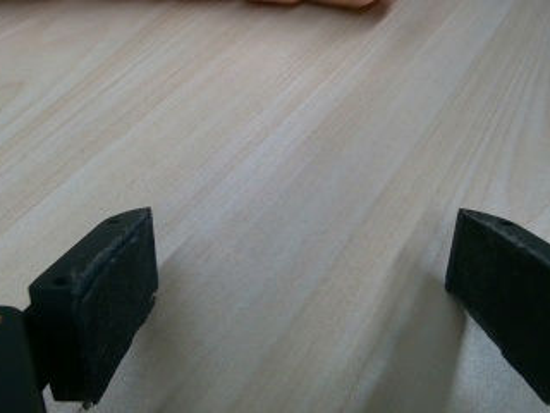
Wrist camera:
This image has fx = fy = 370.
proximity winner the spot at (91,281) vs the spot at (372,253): The spot at (91,281).
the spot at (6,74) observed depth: 0.138 m.
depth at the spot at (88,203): 0.112 m.
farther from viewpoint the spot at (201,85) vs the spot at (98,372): The spot at (201,85).
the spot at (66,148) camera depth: 0.122 m.
